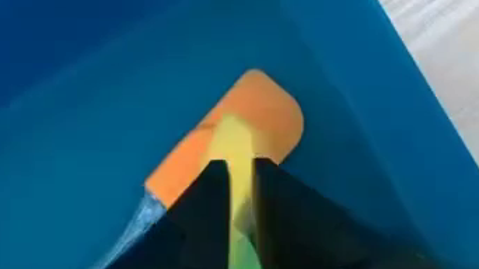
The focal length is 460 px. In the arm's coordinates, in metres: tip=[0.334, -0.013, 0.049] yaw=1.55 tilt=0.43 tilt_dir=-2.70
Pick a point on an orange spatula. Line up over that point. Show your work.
Orange spatula: pixel (262, 108)
Spot straight below the gripper: (253, 153)
Error right in the image ≈ 0.004 m
Error up in the image ≈ 0.016 m
Image right, in the arm's axes = (cos(yaw), sin(yaw)) = (cos(1.55), sin(1.55)) = (0.021, 1.000)
Image up, in the arm's axes = (-sin(yaw), cos(yaw)) = (-1.000, 0.021)
Move = error right × image right + error up × image up = 0.004 × (0.021, 1.000) + 0.016 × (-1.000, 0.021) = (-0.016, 0.004) m
Target = tip + move = (0.334, -0.013) + (-0.016, 0.004) = (0.318, -0.009) m
Distance to move = √((-0.016)² + 0.004²) = 0.016 m
Lined up already (within 0.02 m)? 0.016 < 0.02, so yes
